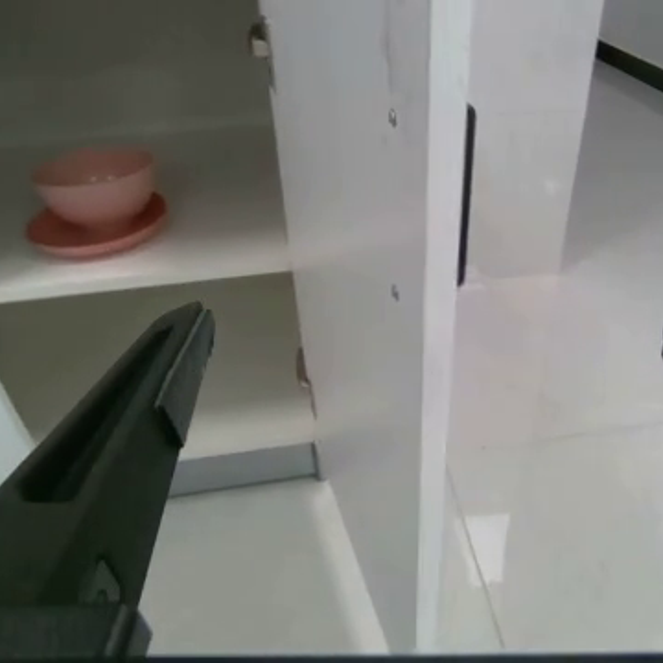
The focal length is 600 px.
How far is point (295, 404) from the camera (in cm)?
86.9
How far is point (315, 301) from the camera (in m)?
0.590
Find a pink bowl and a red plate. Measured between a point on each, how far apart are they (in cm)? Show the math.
Pink bowl: pixel (93, 201), depth: about 70.0 cm
Red plate: pixel (67, 240), depth: about 70.5 cm
Offset in the image plane: about 5.6 cm
Depth offset = 70.5 - 70.0 = 0.5 cm
Distance = sqrt(offset in the image plane^2 + depth offset^2) = sqrt(5.6^2 + 0.5^2) = 5.6 cm
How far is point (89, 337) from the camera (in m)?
0.970
